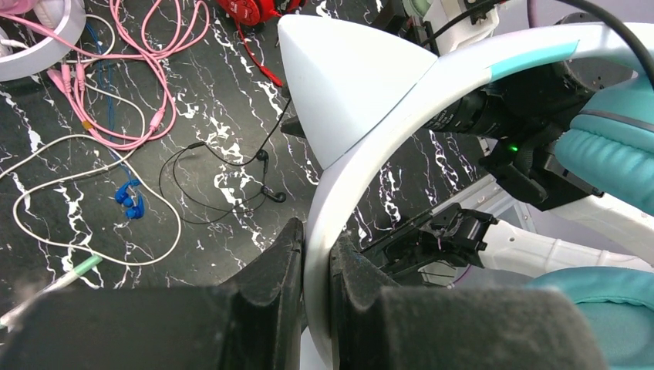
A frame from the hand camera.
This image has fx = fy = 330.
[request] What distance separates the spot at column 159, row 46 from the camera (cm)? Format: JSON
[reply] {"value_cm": 48.5}
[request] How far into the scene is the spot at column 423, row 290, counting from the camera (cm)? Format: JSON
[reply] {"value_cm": 3.4}
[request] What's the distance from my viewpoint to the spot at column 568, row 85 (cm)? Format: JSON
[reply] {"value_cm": 21.5}
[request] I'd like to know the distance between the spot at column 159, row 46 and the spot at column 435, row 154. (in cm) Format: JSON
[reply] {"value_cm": 52.2}
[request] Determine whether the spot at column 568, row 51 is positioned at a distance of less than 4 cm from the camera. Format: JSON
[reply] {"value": false}
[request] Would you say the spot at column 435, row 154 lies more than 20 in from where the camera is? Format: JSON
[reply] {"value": true}
